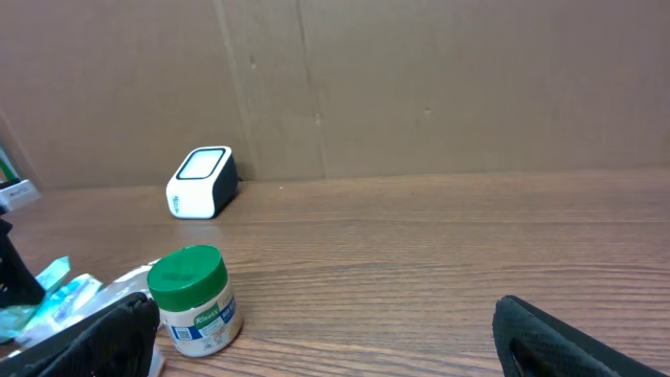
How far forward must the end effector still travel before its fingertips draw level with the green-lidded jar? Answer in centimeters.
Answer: 15.8
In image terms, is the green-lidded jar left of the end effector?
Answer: Yes.
